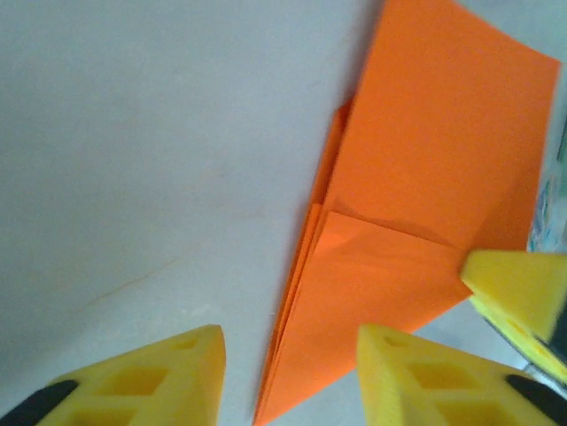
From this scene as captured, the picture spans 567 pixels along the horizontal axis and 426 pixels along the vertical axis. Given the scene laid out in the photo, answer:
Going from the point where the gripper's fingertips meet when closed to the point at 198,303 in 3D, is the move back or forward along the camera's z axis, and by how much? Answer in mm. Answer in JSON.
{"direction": "forward", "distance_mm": 26}

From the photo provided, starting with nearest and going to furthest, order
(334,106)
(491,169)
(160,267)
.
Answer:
1. (160,267)
2. (334,106)
3. (491,169)

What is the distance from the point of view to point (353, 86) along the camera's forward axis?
0.486 feet

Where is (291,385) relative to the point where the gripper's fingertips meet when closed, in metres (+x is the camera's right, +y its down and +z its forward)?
(0.002, 0.043, 0.063)

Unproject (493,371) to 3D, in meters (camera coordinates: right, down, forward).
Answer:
(0.039, 0.030, 0.065)

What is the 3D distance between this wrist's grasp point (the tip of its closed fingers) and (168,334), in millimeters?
45

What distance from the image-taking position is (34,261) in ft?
0.280

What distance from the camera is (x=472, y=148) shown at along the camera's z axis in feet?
0.535

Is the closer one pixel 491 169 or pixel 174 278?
pixel 174 278

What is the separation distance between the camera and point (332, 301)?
15.3 cm

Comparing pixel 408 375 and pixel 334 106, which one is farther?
pixel 334 106

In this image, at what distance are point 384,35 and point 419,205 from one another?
0.075m

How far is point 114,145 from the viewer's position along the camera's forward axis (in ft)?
0.300

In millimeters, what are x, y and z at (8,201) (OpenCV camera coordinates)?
(-63, -3, 79)

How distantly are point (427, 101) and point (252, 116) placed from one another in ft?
0.281

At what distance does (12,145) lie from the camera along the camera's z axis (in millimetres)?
78

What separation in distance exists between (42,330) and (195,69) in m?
0.082

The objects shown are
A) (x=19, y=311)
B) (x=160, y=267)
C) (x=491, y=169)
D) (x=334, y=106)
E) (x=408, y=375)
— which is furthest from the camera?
(x=491, y=169)

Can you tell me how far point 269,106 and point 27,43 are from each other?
6.9 centimetres

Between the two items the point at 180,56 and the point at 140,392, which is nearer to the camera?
the point at 140,392

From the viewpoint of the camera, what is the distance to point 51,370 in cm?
9.3

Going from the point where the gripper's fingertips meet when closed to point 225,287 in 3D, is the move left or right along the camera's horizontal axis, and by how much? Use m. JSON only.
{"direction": "left", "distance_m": 0.023}

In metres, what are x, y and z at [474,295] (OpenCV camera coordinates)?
(0.088, 0.038, 0.159)

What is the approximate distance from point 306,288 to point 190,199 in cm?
6.7

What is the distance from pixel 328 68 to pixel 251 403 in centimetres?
14.2

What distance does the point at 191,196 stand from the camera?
0.110m

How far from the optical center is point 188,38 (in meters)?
0.098
